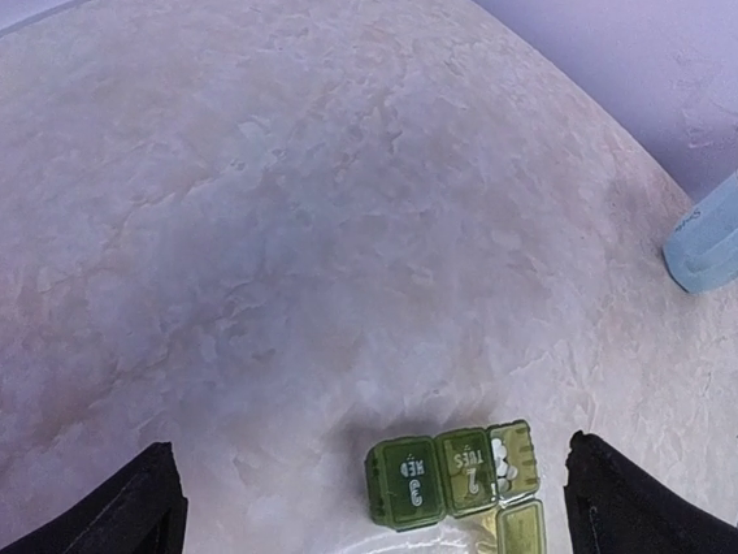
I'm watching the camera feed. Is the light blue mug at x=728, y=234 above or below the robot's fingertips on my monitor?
above
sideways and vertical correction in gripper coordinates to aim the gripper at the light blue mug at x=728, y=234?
11.8 in to the right, 1.5 in down
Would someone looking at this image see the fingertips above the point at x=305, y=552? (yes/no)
yes
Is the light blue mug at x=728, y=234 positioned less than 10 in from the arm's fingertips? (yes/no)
no
